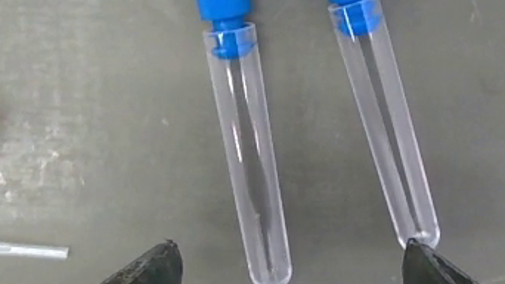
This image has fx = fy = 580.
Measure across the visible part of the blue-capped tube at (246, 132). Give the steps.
Real size ≈ 1.3 cm
Edge pixels: (223, 137), (268, 129)
Size in the image = √((268 - 223)² + (137 - 129)²) = 46 px
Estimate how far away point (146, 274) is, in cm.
11.8
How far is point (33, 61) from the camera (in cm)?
14.5
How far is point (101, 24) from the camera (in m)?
0.144
